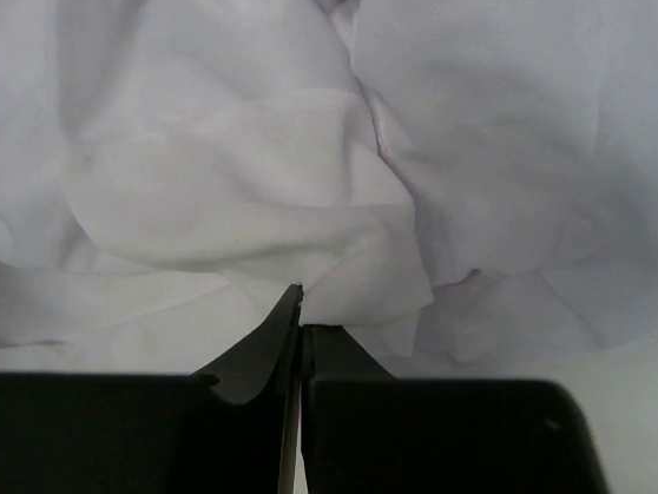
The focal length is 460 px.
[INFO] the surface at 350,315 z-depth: 125 mm
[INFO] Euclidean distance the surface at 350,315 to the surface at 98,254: 133 mm
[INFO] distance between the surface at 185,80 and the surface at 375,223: 79 mm
